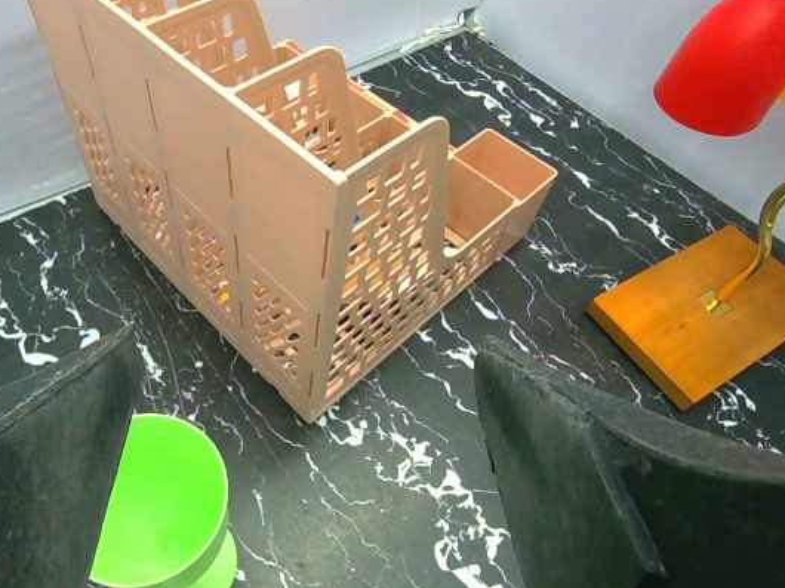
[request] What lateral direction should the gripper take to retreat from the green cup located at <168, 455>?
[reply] Right
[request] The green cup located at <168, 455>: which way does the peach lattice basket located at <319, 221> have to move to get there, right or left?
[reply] Left
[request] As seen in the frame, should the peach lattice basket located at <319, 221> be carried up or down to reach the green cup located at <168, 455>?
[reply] Down
